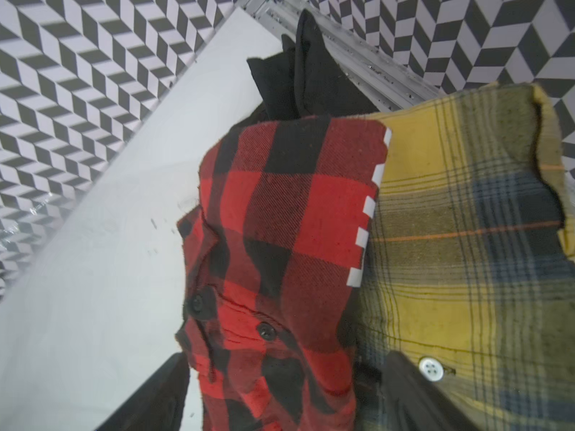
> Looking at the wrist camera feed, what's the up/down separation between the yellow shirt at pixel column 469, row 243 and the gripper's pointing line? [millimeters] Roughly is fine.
Up by 24 mm
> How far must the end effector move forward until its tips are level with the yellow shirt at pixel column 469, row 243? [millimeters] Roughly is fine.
39 mm
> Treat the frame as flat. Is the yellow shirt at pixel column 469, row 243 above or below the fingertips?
Above
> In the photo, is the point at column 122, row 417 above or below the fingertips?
Below
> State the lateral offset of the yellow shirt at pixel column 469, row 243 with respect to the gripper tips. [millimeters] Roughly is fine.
Right by 99 mm
